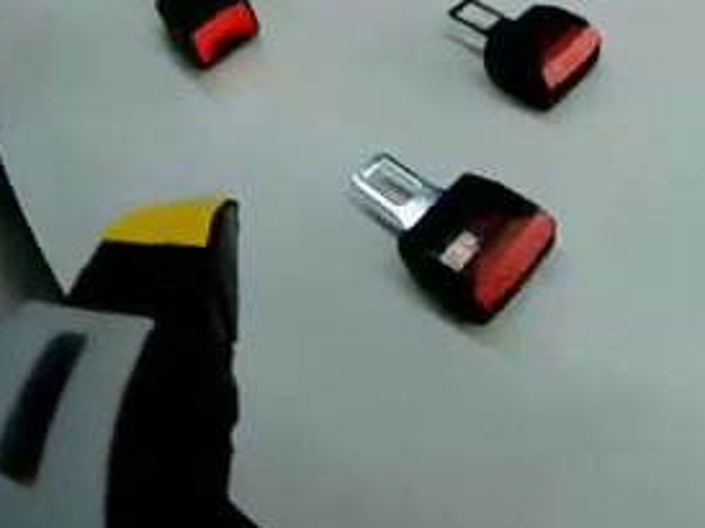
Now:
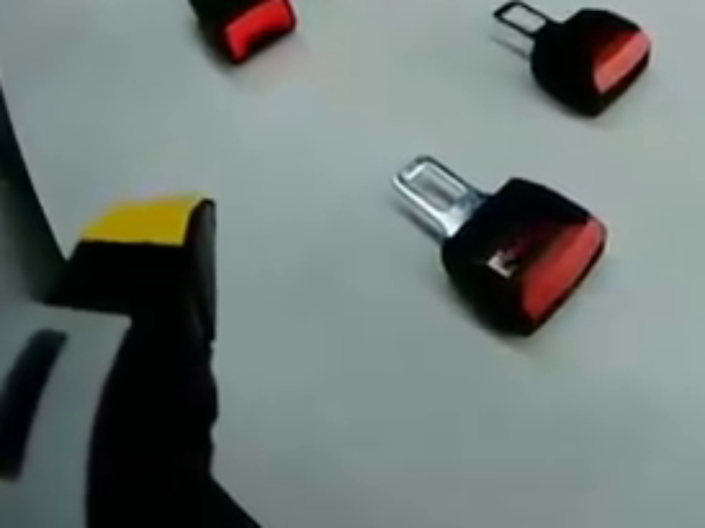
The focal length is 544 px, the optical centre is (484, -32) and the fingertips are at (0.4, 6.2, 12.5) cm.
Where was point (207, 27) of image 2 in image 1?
[174, 33]
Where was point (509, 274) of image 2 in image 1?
[460, 266]
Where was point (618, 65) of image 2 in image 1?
[568, 60]
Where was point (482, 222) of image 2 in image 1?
[437, 216]
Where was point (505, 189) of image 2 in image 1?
[458, 183]
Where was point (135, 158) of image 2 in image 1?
[111, 161]
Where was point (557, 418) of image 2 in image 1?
[516, 407]
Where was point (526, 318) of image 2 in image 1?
[480, 308]
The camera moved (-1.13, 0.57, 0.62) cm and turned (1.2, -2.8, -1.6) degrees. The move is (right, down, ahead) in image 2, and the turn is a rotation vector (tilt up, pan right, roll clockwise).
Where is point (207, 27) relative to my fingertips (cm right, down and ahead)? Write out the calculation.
Match in image 1: (174, 33)
Lens distortion: too large to triangulate
Estimated depth ≈ 29.6 cm
Right of the camera ≈ -16.7 cm
Down from the camera ≈ 3.5 cm
Offset = (right, down, depth) - fingertips = (-16.7, 3.5, 29.6) - (0.4, 6.2, 12.5) = (-17.1, -2.7, 17.1) cm
Between the fingers? no
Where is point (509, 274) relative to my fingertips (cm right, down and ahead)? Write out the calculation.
Match in image 1: (460, 266)
Lens distortion: too large to triangulate
Estimated depth ≈ 16.3 cm
Right of the camera ≈ 0.8 cm
Down from the camera ≈ 10.3 cm
Offset = (right, down, depth) - fingertips = (0.8, 10.3, 16.3) - (0.4, 6.2, 12.5) = (0.4, 4.1, 3.8) cm
Between the fingers? no
